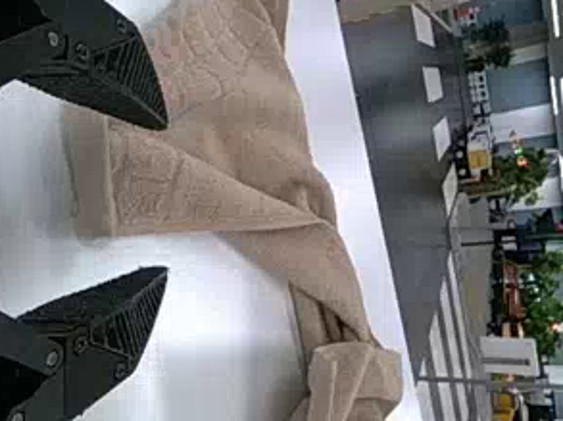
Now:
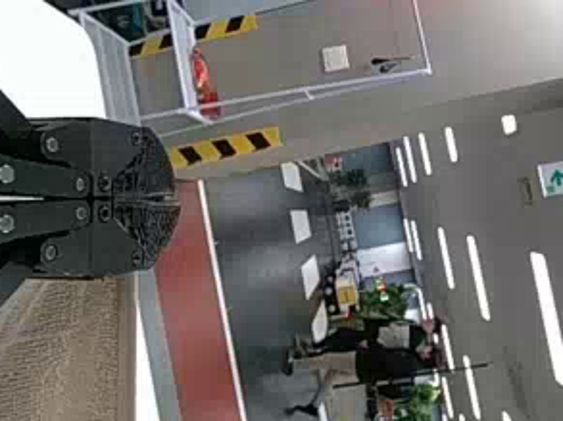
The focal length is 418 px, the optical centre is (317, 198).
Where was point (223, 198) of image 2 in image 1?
[359, 48]
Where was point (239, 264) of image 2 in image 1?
[370, 121]
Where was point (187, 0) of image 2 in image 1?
out of view
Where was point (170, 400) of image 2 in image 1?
hidden
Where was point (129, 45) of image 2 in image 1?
out of view
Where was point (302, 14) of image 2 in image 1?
out of view
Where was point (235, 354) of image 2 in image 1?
hidden
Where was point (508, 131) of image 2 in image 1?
out of view
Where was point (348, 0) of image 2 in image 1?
out of view
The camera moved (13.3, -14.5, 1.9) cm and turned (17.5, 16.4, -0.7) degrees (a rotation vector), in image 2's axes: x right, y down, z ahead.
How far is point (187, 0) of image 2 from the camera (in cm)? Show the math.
Same point in image 1: out of view, so can't triangulate
Estimated depth ≈ 219.3 cm
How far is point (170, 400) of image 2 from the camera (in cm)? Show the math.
Same point in image 1: hidden, so can't triangulate
Estimated depth ≈ 214.6 cm
